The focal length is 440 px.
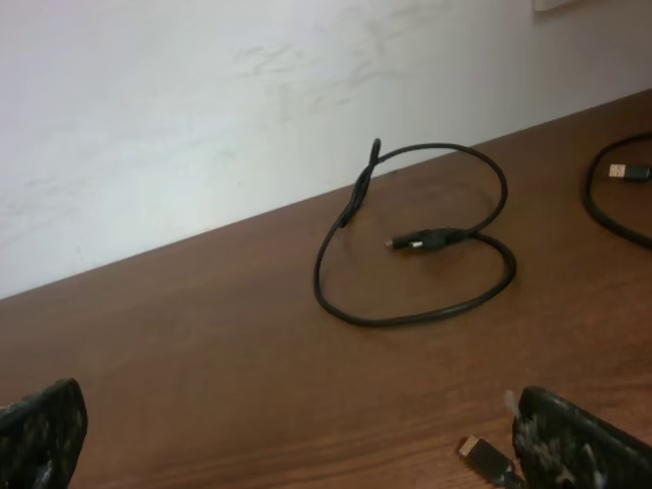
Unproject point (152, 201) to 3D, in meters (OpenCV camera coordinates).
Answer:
(-0.245, -0.060, 0.610)

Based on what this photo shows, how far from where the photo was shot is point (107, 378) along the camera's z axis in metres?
0.409

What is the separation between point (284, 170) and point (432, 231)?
0.247 metres

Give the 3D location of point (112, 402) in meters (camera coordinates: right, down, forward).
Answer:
(-0.188, 0.139, 0.377)

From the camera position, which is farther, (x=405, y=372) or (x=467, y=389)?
(x=405, y=372)

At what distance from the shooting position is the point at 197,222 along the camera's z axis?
2.074 ft

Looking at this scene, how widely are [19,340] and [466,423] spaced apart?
1.739 feet

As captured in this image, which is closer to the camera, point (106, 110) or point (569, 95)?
point (106, 110)

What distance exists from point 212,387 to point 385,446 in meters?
0.155

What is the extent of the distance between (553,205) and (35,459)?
18.12 inches

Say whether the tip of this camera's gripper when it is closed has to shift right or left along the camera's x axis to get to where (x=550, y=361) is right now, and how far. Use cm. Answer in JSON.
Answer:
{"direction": "right", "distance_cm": 15.0}

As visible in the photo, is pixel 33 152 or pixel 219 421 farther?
pixel 33 152

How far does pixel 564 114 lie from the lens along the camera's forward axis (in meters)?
0.613

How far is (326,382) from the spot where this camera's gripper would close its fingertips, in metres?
0.245

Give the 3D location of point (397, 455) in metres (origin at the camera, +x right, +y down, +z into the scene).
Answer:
(0.042, 0.126, 0.265)

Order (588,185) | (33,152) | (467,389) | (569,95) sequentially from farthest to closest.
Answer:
(569,95), (33,152), (588,185), (467,389)

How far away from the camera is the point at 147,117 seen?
1.821ft

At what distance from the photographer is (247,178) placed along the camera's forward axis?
609mm

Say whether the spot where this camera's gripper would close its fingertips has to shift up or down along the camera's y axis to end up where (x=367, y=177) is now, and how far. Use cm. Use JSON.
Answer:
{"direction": "up", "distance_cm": 12.2}

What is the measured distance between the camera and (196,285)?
0.511 meters

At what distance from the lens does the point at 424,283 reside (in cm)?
39.6

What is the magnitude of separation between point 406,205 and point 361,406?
283 mm

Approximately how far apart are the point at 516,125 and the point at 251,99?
1.178 ft

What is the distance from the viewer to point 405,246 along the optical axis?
1.482 feet

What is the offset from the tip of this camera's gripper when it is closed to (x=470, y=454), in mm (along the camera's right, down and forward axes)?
(86, 83, 157)

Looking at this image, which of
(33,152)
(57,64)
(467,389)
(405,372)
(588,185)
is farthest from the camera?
(33,152)

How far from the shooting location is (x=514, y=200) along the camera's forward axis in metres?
0.467
